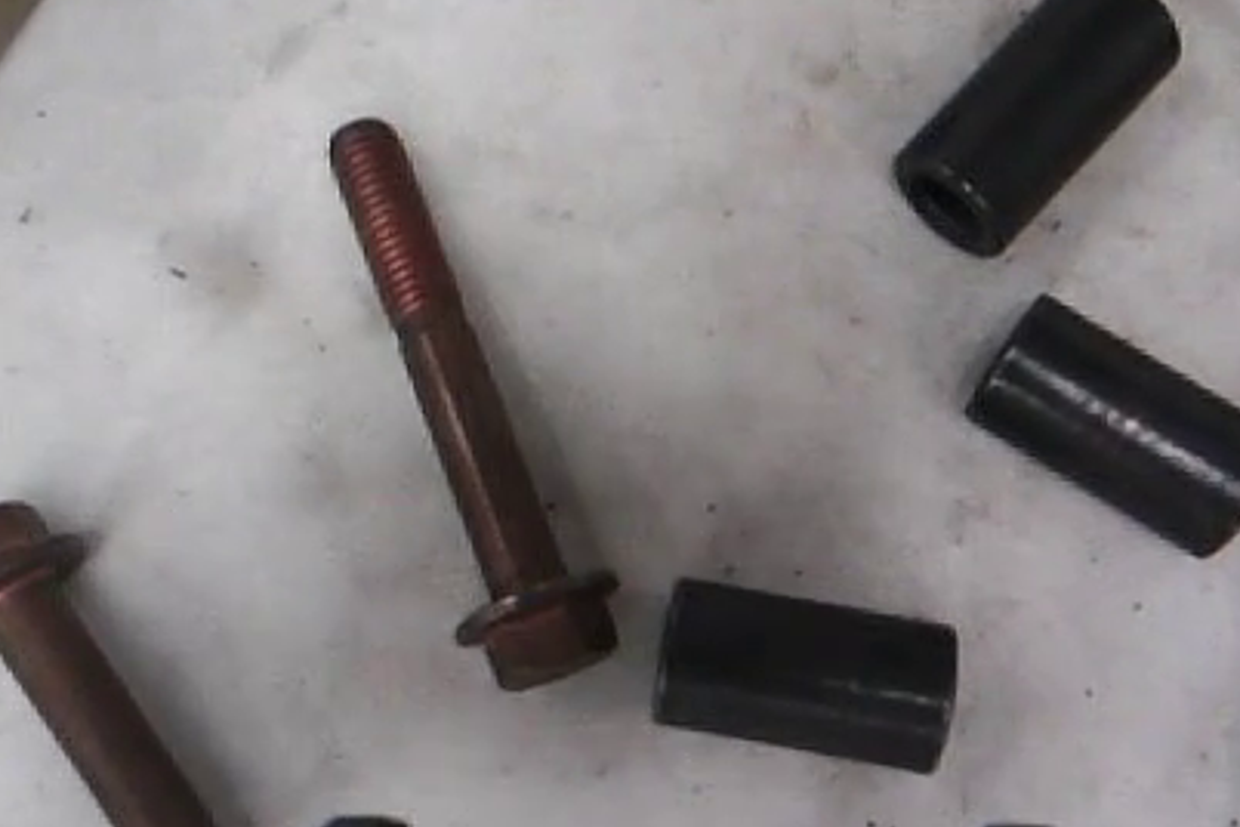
1. gripper aperture needed for the sleeve?
[A] 28 mm [B] 17 mm
[B] 17 mm
2. How far from the camera would you say the sleeve is?
[A] 254 mm [B] 173 mm [C] 118 mm [D] 80 mm
[B] 173 mm
3. How long is the sleeve in actual size?
[A] 74 mm [B] 34 mm
[B] 34 mm
4. Find the distance between the bolt and the camera.
[A] 183 mm [B] 264 mm
[A] 183 mm
